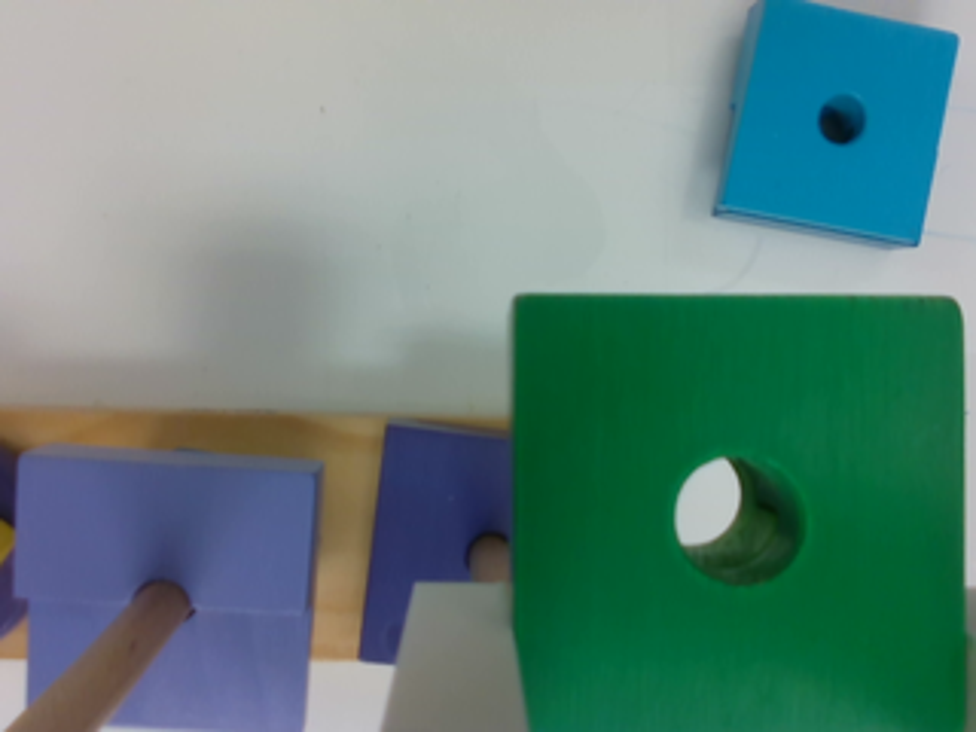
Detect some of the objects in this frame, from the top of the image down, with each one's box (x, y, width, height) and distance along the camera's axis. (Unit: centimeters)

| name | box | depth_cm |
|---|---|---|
| blue square block | [717, 0, 241, 247] | 32.5 |
| purple square block | [360, 424, 152, 238] | 30.7 |
| blue square block | [15, 445, 308, 287] | 24.7 |
| yellow block | [0, 522, 15, 42] | 28.7 |
| purple square block | [27, 601, 287, 131] | 26.2 |

